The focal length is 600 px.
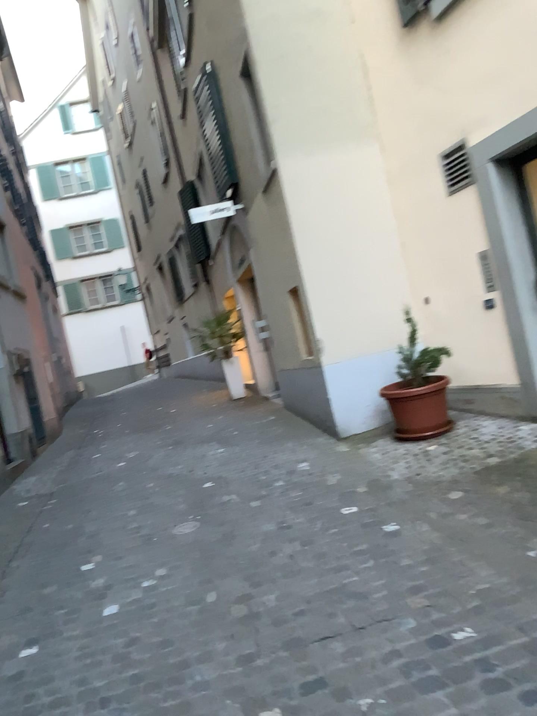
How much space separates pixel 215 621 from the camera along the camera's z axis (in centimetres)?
272

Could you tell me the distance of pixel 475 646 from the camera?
7.18 feet

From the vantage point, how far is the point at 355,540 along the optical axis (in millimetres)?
3295

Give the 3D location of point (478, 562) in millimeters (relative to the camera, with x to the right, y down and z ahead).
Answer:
(987, 991, 2783)

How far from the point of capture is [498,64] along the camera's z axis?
4340 millimetres

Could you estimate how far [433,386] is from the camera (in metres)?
4.89

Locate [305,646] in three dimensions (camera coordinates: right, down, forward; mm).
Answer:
(152, 1192, 2398)

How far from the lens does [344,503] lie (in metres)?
3.89

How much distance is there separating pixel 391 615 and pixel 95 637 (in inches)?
54.2

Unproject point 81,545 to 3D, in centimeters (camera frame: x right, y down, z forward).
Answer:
(-128, 134, 409)

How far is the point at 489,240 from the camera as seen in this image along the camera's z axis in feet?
15.1

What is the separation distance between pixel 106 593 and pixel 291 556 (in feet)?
3.37

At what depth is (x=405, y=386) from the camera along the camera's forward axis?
4.96 metres

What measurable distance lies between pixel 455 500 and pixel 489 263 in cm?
208

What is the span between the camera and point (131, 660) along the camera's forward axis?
2.53 m

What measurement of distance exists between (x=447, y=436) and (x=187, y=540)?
2.24m

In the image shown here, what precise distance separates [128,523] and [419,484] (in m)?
2.11
